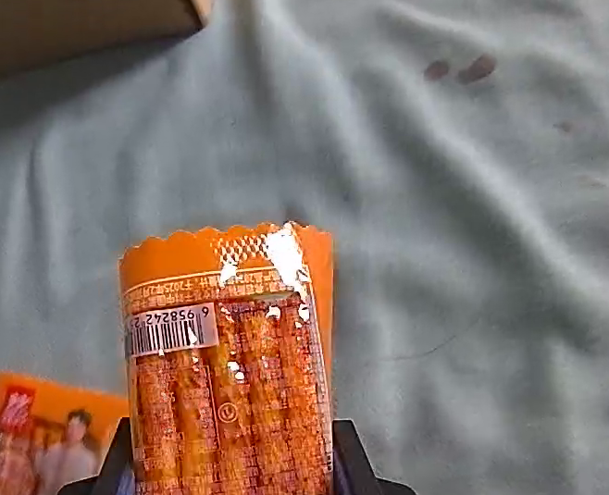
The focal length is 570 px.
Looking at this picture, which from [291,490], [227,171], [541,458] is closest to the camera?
[291,490]

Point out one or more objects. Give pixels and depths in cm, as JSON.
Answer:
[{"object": "orange snack packet", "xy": [230, 450], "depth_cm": 9.5}, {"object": "bed", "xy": [604, 124], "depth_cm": 16.7}]

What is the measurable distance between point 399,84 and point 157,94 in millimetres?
93

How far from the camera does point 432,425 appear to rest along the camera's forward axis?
0.150 meters

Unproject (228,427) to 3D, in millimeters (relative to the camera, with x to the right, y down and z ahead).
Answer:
(-13, 32, 96)

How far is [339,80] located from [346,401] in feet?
0.357

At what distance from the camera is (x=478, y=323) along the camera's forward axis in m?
0.157

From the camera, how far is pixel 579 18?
183mm

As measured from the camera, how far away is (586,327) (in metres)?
0.148

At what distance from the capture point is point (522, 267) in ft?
0.523

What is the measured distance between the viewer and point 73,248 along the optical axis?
19.6 centimetres

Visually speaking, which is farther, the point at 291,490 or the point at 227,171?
the point at 227,171

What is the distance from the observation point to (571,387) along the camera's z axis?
0.471 feet

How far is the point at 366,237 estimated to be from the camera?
0.174 meters

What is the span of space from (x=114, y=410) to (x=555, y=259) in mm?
142

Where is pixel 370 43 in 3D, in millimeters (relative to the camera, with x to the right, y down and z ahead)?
(25, -75, 200)

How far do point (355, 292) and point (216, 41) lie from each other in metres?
0.119

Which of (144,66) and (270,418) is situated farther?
(144,66)
